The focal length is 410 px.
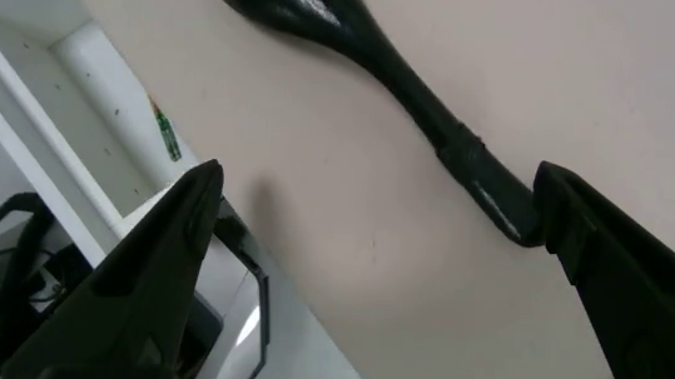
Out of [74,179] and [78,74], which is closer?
[74,179]

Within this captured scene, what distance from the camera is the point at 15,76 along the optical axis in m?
0.446

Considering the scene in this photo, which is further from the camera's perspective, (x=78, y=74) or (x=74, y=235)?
(x=78, y=74)

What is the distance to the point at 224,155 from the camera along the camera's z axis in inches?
6.02

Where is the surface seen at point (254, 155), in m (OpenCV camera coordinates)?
(-0.031, -0.013, 0.153)

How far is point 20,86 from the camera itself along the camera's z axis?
44.6 centimetres

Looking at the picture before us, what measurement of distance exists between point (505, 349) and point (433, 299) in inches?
1.34

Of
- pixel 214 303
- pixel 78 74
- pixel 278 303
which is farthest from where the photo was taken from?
pixel 278 303

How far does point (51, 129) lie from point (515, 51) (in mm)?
475

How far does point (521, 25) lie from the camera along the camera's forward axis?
0.531ft

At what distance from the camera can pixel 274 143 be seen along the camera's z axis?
0.505ft

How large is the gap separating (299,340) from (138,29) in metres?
0.851

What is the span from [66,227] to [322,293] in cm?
36.4

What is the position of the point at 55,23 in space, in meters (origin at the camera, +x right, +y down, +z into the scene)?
(-0.364, -0.216, 0.533)

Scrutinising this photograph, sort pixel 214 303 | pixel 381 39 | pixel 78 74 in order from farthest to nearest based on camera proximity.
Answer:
pixel 214 303
pixel 78 74
pixel 381 39

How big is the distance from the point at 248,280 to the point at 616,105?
625 mm

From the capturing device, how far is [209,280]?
69.1 centimetres

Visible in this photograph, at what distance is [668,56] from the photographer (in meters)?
0.165

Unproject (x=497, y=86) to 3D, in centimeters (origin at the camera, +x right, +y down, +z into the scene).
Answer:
(6.4, -4.1, 16.0)

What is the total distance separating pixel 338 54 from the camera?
0.157 meters

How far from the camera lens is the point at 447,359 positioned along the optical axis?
0.500ft

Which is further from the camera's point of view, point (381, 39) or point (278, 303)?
point (278, 303)

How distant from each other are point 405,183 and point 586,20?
104mm
